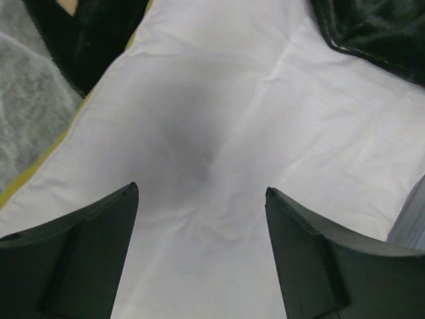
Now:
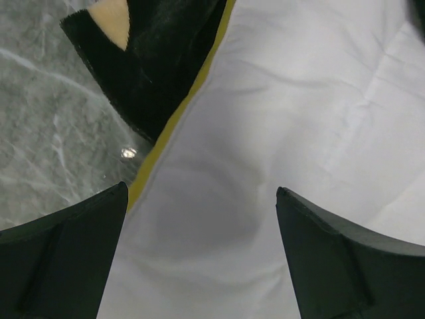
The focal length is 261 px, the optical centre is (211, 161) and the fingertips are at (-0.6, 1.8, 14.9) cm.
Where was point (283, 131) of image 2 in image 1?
[197, 96]
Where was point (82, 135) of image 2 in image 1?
[22, 90]
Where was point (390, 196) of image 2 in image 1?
[291, 158]
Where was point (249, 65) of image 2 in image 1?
[169, 36]
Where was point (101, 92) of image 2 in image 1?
[44, 52]
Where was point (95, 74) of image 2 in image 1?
[43, 35]
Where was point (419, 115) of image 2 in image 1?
[318, 93]
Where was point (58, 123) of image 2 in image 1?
out of view
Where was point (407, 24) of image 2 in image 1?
[308, 18]
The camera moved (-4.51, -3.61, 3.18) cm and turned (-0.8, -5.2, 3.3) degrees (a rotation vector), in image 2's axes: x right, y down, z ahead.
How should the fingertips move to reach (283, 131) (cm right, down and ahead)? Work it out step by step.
Same point in image 1: (197, 96)
Lens distortion: small
Corrected for the turn = (197, 96) rotated by (0.8, 5.2, -3.3) degrees = (217, 92)
Parallax in x = 217 − 283 = -66 px
Pixels from centre = 217 − 211 = 6 px
Depth = (focal length × move right − pixels from centre × move ahead) / parallax = (261 × (-4.51) − 6 × 3.18) / (-66) = (-1177.11 − 19.08) / (-66) = -1196.19 / (-66) = 18.1 cm
Right of the camera = (x − centre x) × depth / focal length = (283 − 211) × 18.1 / 261 = 5.0 cm
Down from the camera = (y − centre y) × depth / focal length = (131 − 161) × 18.1 / 261 = -2.1 cm
From the fingertips = (right, down, depth) − fingertips = (5.0, -2.1, 18.1) − (-0.6, 1.8, 14.9) = (5.6, -3.9, 3.2) cm
Is that point where the fingertips would close? no
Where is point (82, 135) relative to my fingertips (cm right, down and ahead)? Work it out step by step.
Same point in image 1: (22, 90)
Lens distortion: small
Corrected for the turn = (22, 90) rotated by (0.8, 5.2, -3.3) degrees = (52, 100)
Parallax in y = 100 − 135 = -35 px
Pixels from centre = 100 − 161 = -61 px
Depth = (focal length × move down − pixels from centre × move ahead) / parallax = (261 × (-3.61) − (-61) × 3.18) / (-35) = (-942.21 − (-193.98)) / (-35) = -748.23 / (-35) = 21.4 cm
Right of the camera = (x − centre x) × depth / focal length = (82 − 211) × 21.4 / 261 = -10.6 cm
Down from the camera = (y − centre y) × depth / focal length = (135 − 161) × 21.4 / 261 = -2.1 cm
From the fingertips = (right, down, depth) − fingertips = (-10.6, -2.1, 21.4) − (-0.6, 1.8, 14.9) = (-10.0, -3.9, 6.5) cm
Is that point where the fingertips would close? no
